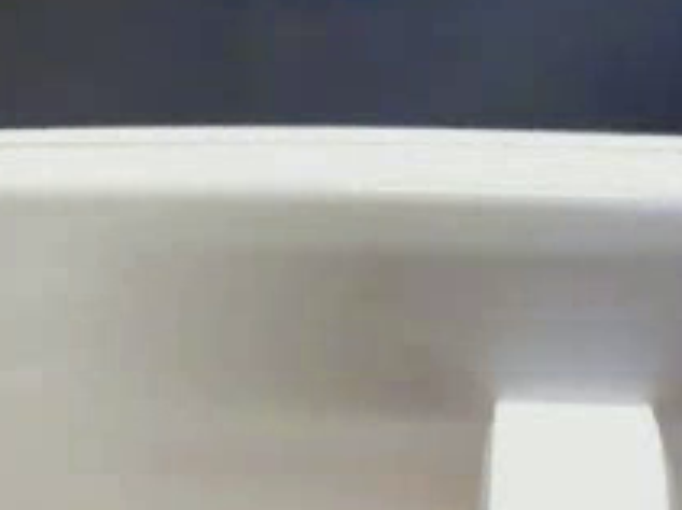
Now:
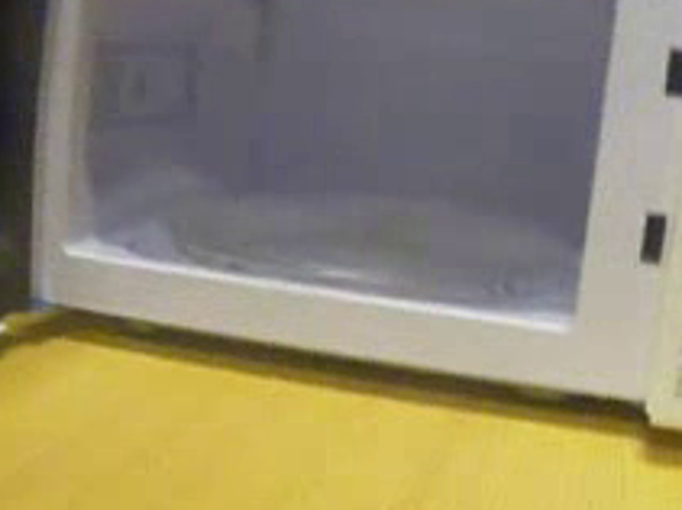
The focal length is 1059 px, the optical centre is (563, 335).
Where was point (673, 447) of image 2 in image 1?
out of view
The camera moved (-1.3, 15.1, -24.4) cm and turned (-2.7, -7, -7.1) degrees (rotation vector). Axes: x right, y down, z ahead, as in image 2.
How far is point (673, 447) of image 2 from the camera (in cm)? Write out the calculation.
Match in image 1: out of view, so can't triangulate
Depth by eye ≈ 43.5 cm
